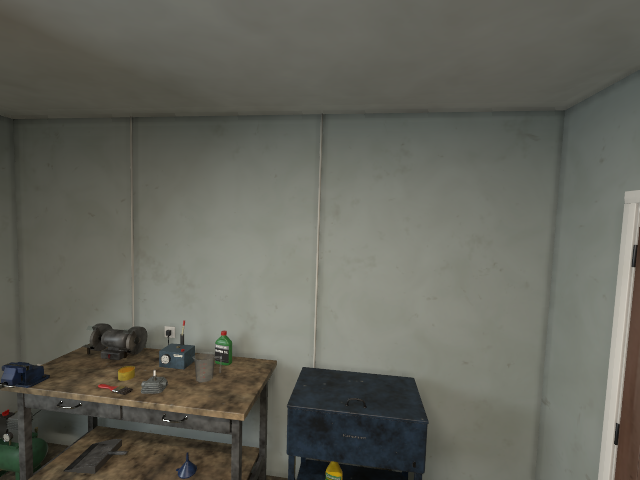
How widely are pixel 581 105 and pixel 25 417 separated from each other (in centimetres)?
372.5

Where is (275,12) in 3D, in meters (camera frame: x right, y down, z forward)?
(-0.153, -0.782, 1.051)

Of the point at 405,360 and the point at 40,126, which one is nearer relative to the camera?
the point at 405,360

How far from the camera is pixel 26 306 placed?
2.462m

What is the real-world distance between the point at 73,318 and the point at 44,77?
1743mm

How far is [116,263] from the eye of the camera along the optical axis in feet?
7.634

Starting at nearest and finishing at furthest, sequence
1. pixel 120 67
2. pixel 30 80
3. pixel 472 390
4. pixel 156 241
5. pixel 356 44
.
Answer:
1. pixel 356 44
2. pixel 120 67
3. pixel 30 80
4. pixel 472 390
5. pixel 156 241

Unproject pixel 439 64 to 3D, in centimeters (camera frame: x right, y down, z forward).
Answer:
(53.2, -78.1, 136.1)

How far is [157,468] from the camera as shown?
199.3 cm

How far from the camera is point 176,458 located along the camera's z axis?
2.080 m

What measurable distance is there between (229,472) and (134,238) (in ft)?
5.723

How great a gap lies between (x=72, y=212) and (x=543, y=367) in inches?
138.04

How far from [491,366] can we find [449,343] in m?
0.299

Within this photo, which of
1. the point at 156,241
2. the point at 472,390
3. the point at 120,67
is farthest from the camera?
the point at 156,241

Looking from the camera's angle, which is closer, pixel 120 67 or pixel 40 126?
pixel 120 67

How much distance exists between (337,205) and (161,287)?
144.6 centimetres

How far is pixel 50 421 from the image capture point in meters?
2.497

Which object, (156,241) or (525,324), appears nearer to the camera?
(525,324)

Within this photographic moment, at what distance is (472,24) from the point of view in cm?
108.2

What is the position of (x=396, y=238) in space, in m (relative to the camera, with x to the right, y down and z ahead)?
(0.508, -0.010, 2.030)

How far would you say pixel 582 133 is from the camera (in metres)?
1.691

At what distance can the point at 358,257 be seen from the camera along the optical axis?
2.072 meters

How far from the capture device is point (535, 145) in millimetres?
1881
